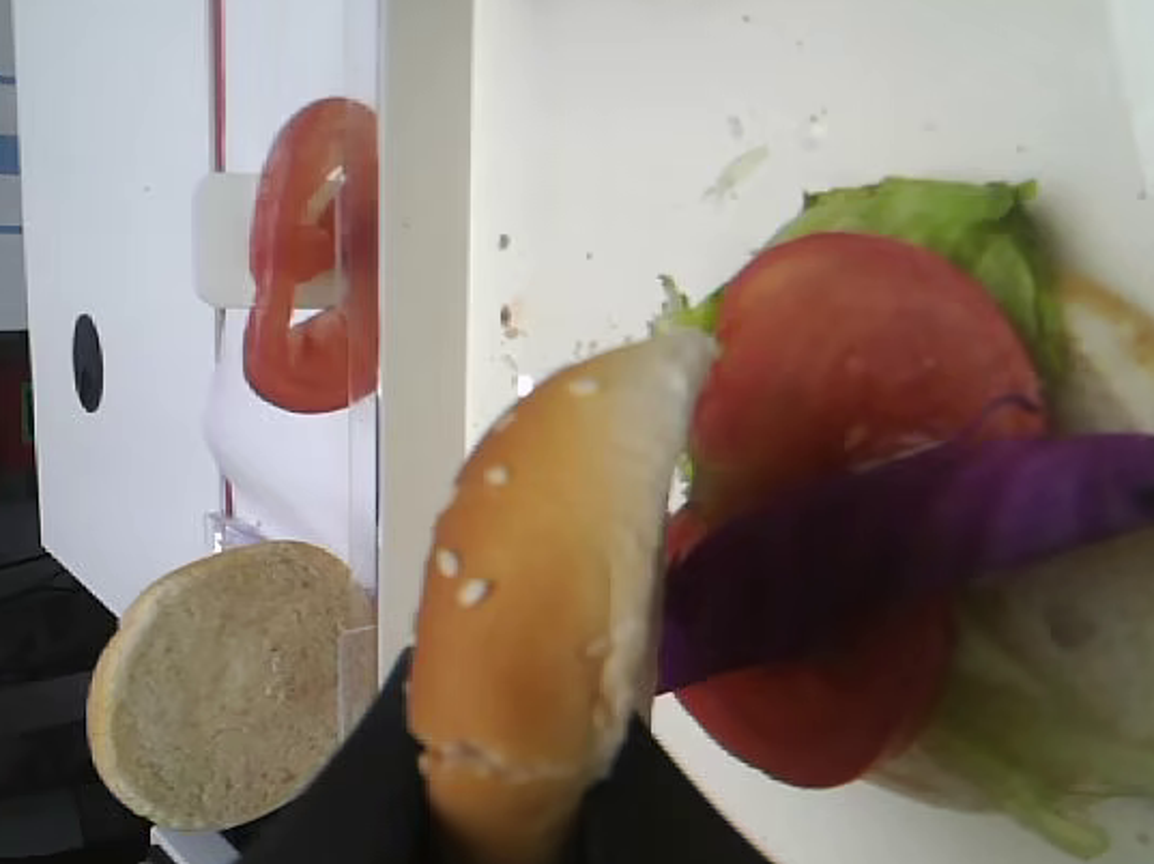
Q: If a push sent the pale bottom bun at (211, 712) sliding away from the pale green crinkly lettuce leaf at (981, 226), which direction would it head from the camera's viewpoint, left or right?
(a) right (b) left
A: b
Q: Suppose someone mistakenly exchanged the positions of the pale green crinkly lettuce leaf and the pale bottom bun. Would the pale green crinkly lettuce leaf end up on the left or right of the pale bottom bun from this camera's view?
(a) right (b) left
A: b
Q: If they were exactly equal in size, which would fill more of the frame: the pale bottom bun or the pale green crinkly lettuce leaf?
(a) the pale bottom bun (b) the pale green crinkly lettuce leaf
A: b
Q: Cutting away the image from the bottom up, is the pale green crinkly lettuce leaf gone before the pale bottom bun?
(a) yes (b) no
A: b
